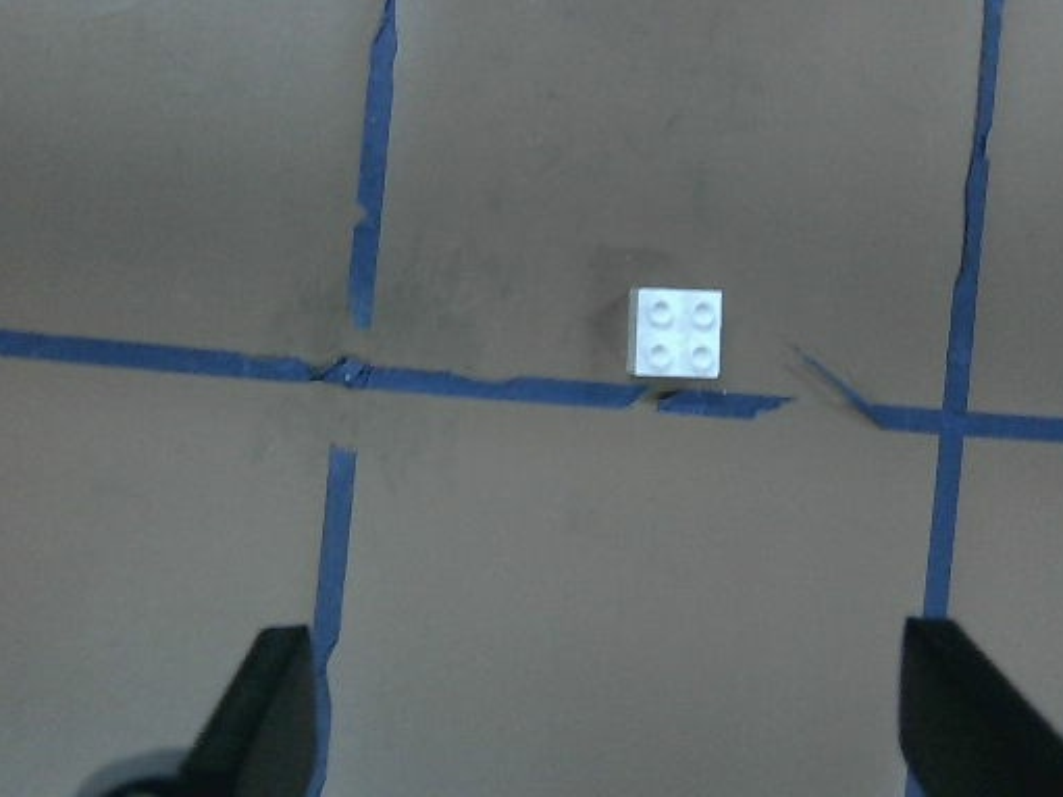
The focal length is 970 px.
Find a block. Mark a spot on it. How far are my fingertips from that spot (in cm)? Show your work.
Where the fingertips would meet: pixel (601, 646), depth ≈ 16.0 cm
Block: pixel (672, 323), depth ≈ 35.9 cm
Forward = object depth - fingertip depth = 35.9 - 16.0 = 19.9 cm
Right of the fingertips ≈ 4.1 cm
Down from the fingertips ≈ -4.8 cm
Straight-line distance = √(forward² + right² + down²) = √(19.9² + 4.1² + (-4.8)²) = 20.9 cm
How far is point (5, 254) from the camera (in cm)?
36.2
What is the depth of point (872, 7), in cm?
38.6
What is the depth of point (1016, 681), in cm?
39.3
